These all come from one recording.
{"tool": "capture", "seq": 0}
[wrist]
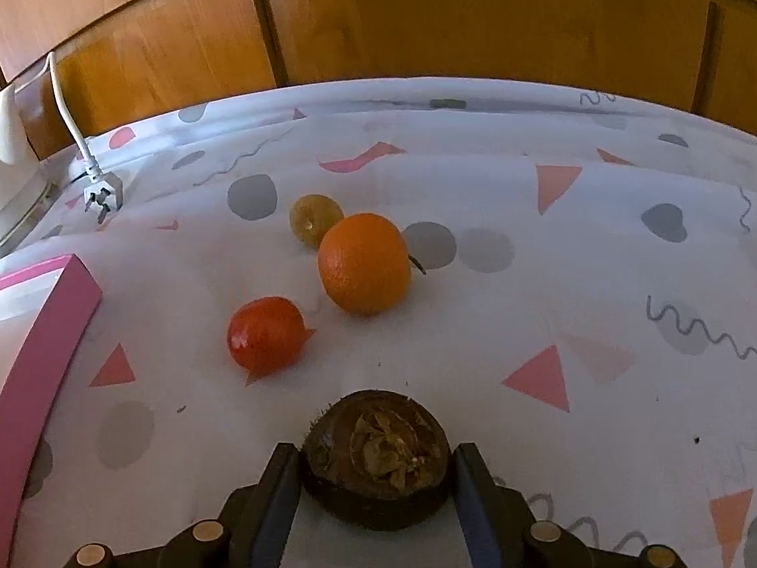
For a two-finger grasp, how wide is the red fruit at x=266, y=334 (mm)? 30 mm
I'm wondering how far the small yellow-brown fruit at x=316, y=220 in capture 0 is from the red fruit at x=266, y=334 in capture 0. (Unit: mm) 69 mm
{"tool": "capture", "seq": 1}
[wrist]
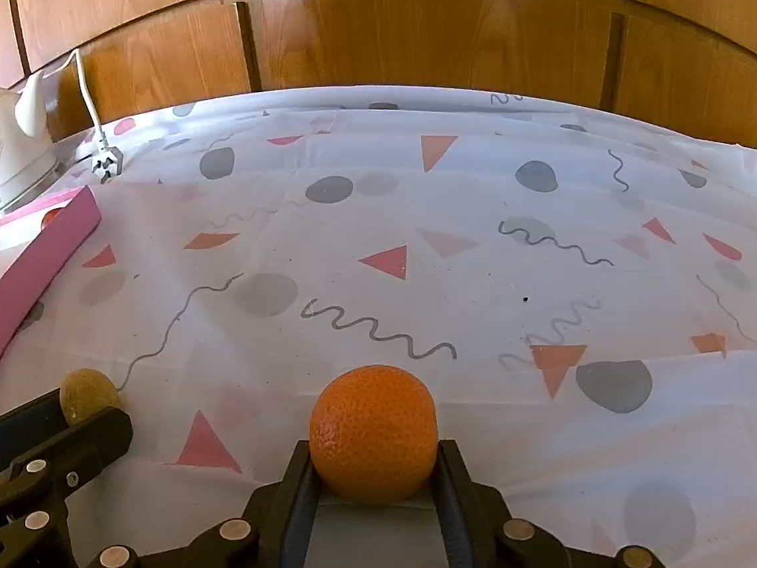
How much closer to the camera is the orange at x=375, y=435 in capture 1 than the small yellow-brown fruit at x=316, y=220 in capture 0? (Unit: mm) 84 mm
